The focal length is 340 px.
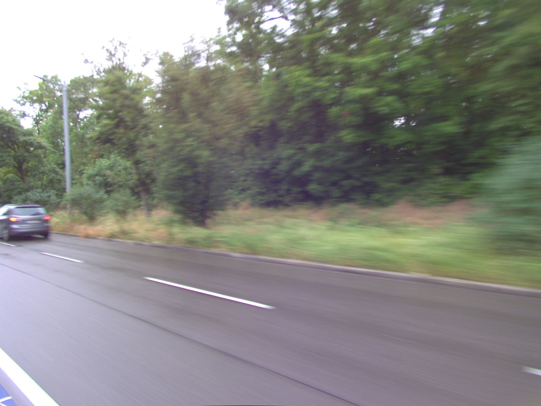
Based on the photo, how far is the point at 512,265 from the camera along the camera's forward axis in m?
6.14

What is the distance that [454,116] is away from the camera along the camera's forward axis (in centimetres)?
1331

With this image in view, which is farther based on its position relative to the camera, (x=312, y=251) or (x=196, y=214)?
(x=196, y=214)

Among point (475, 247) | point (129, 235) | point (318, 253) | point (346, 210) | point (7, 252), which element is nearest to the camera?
point (475, 247)

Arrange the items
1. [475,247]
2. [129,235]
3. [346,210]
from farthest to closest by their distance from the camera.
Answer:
[346,210] > [129,235] > [475,247]

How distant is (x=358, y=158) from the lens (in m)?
15.6

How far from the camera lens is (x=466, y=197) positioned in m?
13.6

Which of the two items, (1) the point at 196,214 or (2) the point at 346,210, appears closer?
(1) the point at 196,214

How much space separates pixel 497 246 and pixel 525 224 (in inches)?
42.0

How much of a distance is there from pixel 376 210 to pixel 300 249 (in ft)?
26.0

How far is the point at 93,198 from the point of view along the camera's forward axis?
59.8 ft

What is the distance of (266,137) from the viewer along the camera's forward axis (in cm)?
2299

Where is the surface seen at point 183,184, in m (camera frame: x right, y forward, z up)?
(-3.18, 12.11, 0.67)

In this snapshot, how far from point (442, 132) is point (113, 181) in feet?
77.8

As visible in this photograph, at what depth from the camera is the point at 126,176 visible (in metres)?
27.1

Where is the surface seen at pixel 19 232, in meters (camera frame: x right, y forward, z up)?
(-10.21, 12.97, -1.17)

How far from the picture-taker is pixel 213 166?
10.7 meters

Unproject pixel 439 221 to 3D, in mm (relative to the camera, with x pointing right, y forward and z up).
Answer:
(5900, 12335, -612)

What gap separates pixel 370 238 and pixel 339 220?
7117mm

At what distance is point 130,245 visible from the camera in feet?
41.1

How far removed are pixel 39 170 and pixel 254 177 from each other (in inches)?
655

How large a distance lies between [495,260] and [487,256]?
0.17 meters

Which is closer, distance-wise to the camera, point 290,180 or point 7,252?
point 7,252
